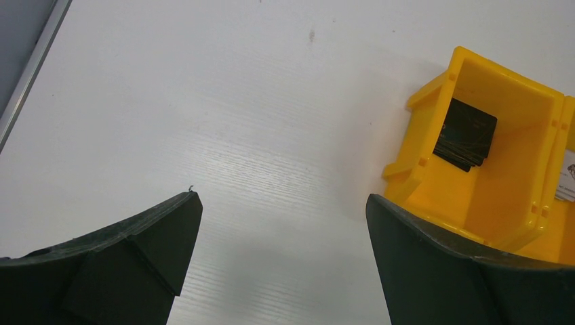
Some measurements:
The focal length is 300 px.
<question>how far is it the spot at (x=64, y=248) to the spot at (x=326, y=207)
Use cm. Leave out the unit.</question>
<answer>26.2</answer>
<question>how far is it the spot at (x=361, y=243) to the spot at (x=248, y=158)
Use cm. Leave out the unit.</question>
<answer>15.3</answer>
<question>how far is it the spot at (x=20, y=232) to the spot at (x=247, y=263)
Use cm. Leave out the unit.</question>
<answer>22.1</answer>
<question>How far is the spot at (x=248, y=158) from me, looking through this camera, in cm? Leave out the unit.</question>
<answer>31.8</answer>
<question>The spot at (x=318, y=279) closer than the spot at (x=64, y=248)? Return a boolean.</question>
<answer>false</answer>
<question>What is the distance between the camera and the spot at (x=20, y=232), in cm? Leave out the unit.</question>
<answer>28.1</answer>
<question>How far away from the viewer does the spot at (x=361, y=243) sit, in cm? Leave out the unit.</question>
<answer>31.7</answer>
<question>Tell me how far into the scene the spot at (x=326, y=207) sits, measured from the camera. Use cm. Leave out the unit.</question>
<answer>31.9</answer>
